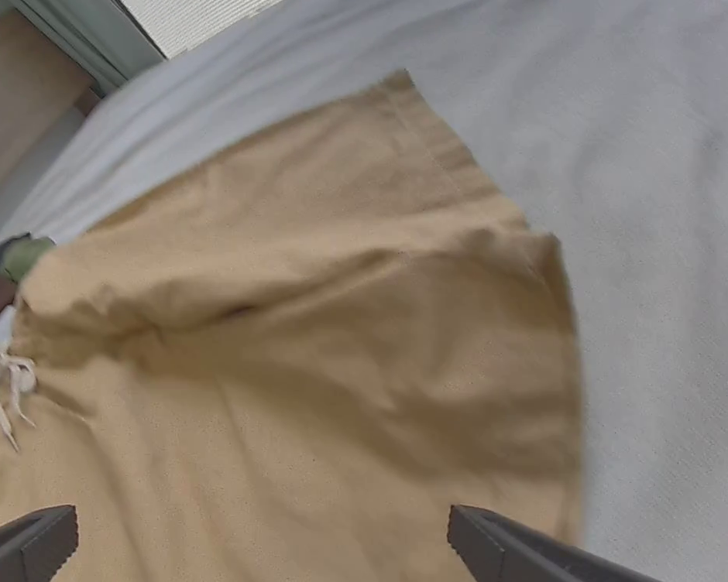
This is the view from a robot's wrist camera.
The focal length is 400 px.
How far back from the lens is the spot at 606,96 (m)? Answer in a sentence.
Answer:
The distance between the lens and the spot at 606,96 is 0.229m.
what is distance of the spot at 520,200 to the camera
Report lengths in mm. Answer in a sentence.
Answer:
The distance from the camera to the spot at 520,200 is 207mm.
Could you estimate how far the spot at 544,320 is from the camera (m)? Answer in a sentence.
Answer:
The distance from the camera to the spot at 544,320 is 0.133m.
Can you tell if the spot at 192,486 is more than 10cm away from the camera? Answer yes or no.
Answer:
yes
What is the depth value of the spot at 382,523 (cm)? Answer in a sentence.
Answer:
In this image, the depth of the spot at 382,523 is roughly 14.0cm.
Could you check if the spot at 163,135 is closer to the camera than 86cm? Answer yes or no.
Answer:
yes
